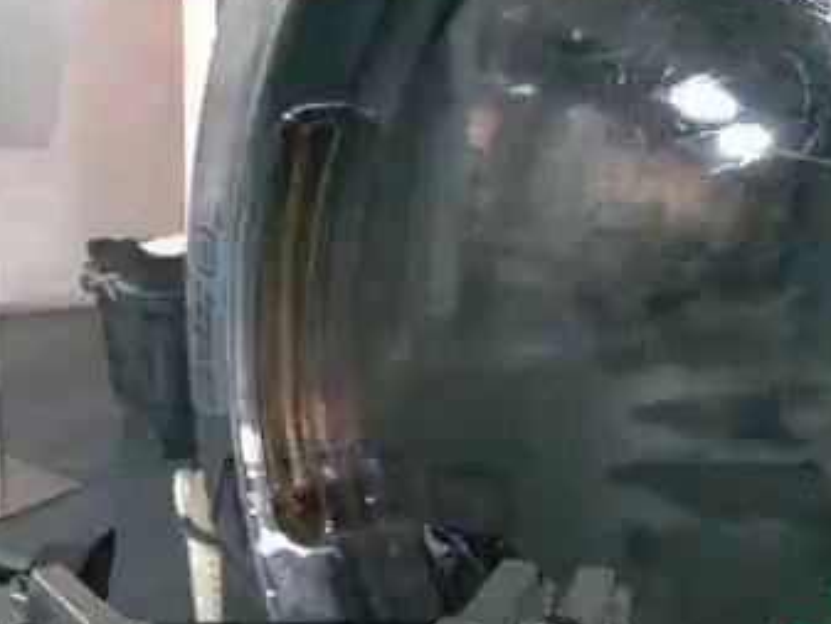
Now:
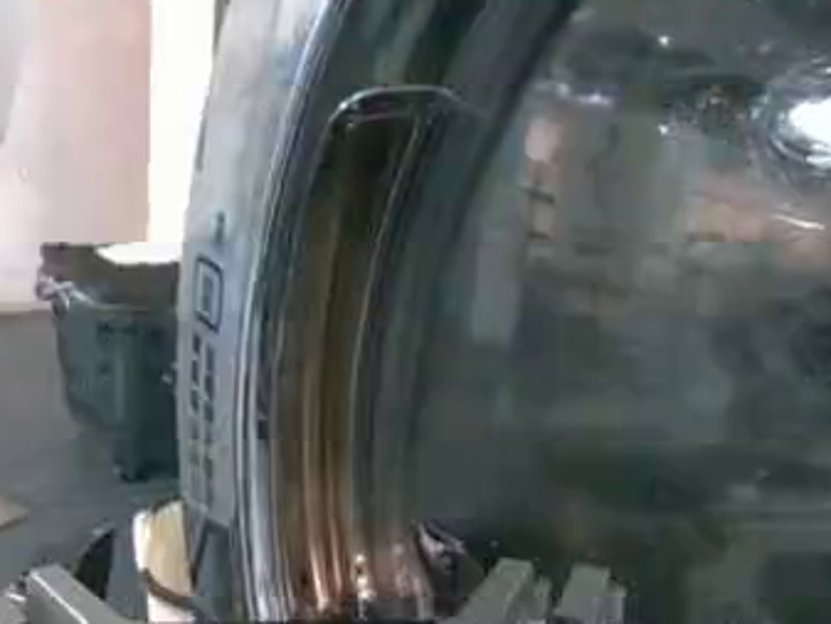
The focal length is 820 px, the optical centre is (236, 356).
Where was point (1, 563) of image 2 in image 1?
[56, 529]
